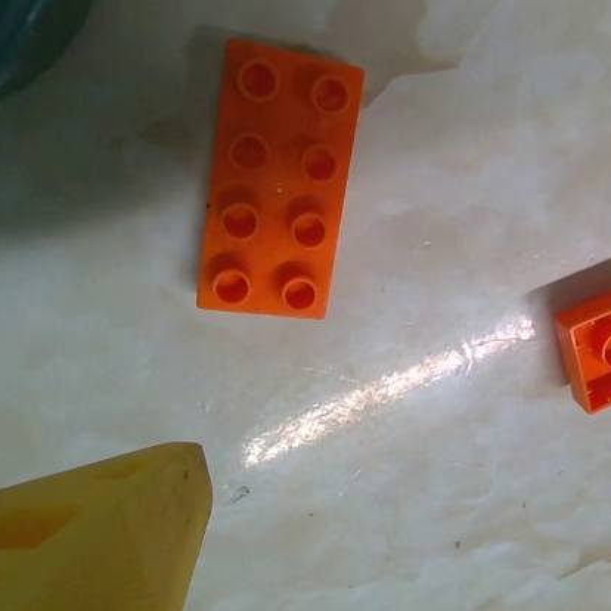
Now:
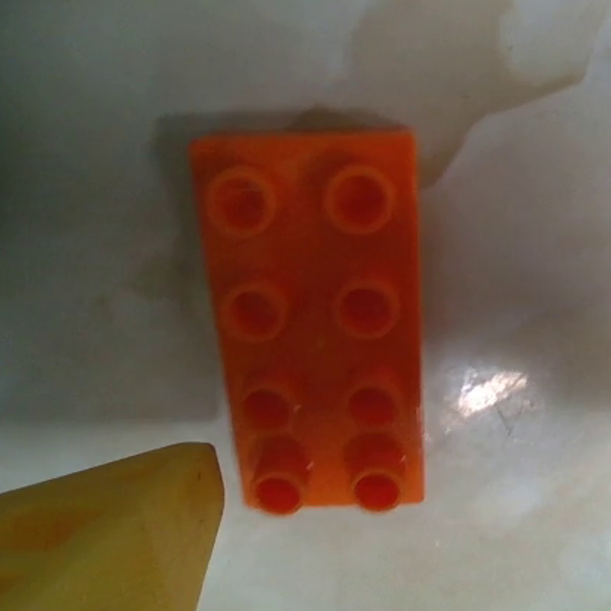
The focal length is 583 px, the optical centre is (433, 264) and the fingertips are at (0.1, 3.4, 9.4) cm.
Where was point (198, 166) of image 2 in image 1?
[231, 53]
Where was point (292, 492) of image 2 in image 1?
[245, 287]
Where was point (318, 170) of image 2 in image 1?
[308, 73]
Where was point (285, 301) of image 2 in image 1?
[271, 149]
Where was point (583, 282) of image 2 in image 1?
[442, 191]
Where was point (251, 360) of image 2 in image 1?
[240, 184]
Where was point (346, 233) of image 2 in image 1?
[321, 112]
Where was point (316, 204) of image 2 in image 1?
[304, 92]
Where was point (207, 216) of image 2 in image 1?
[235, 83]
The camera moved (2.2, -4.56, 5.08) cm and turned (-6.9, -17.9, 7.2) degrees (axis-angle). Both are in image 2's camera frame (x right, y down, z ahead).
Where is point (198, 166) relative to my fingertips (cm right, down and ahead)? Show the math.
Same point in image 1: (231, 53)
Lens distortion: small
Corrected for the turn = (231, 53) rotated by (6.9, 17.9, -7.2) degrees = (387, 2)
Parallax in x = 387 - 198 = 189 px
Pixels from centre = 387 - 433 = -46 px
Depth = (focal length × move right - pixels from centre × move ahead) / parallax = (583 × 2.2 - (-46) × 5.08) / 189 = (1282.6 - (-233.68)) / 189 = 1516.28 / 189 = 8.0 cm
Right of the camera = (x - centre x) × depth / focal length = (198 - 433) × 8.0 / 583 = -3.2 cm
Down from the camera = (y - centre y) × depth / focal length = (166 - 264) × 8.0 / 583 = -1.3 cm
Offset = (right, down, depth) - fingertips = (-3.2, -1.3, 8.0) - (0.1, 3.4, 9.4) = (-3.3, -4.7, -1.4) cm
If I closed now, would that point be between the fingertips? no
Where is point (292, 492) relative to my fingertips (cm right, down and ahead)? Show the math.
Same point in image 1: (245, 287)
Lens distortion: small
Corrected for the turn = (245, 287) rotated by (6.9, 17.9, -7.2) degrees = (433, 228)
Parallax in y = 228 - 492 = -264 px
Pixels from centre = 228 - 264 = -36 px
Depth = (focal length × move down - pixels from centre × move ahead) / parallax = (583 × (-4.56) - (-36) × 5.08) / (-264) = (-2658.48 - (-182.88)) / (-264) = -2475.6 / (-264) = 9.4 cm
Right of the camera = (x - centre x) × depth / focal length = (292 - 433) × 9.4 / 583 = -2.3 cm
Down from the camera = (y - centre y) × depth / focal length = (492 - 264) × 9.4 / 583 = 3.7 cm
Offset = (right, down, depth) - fingertips = (-2.3, 3.7, 9.4) - (0.1, 3.4, 9.4) = (-2.4, 0.3, 0.0) cm
If I closed now, would that point be between the fingertips? maybe
